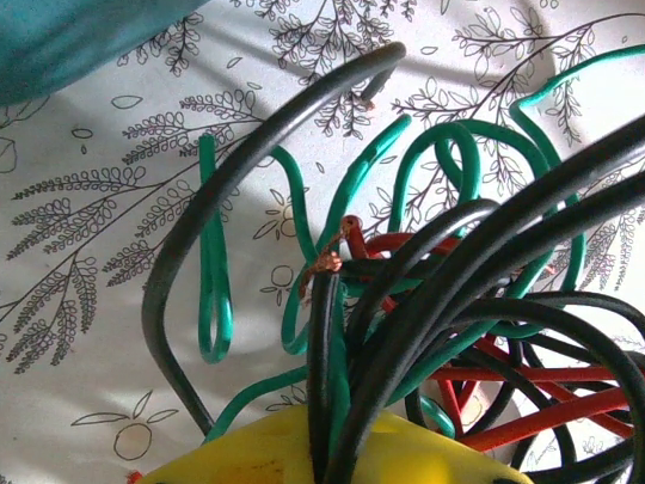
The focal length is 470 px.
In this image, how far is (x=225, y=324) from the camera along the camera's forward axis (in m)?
0.111

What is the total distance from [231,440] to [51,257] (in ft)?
0.208

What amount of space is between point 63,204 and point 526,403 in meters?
0.132

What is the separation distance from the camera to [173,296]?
112 mm

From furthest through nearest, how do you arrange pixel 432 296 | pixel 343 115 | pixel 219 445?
pixel 343 115 > pixel 219 445 > pixel 432 296

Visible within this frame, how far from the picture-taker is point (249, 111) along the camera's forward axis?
12.3 cm

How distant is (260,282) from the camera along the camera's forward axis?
0.386ft

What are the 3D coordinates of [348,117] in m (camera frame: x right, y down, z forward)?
(0.007, -0.034, 0.130)

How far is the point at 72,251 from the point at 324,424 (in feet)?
0.245

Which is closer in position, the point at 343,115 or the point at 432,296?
the point at 432,296

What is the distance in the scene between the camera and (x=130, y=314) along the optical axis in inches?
4.29

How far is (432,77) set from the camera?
139 mm

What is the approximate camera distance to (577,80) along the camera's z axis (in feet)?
0.503

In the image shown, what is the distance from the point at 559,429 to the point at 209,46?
0.136 meters

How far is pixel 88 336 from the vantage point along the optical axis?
4.17 inches

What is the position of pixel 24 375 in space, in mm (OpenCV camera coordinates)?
(-66, 30, 101)

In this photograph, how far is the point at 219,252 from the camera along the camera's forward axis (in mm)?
113

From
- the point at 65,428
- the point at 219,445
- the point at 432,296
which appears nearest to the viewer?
the point at 432,296

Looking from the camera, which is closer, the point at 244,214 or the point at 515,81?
the point at 244,214

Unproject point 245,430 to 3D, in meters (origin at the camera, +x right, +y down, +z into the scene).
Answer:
(-0.013, 0.033, 0.079)

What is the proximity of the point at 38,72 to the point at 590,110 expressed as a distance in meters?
0.161

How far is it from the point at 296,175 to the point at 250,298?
34mm

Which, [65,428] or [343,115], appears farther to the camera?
[343,115]
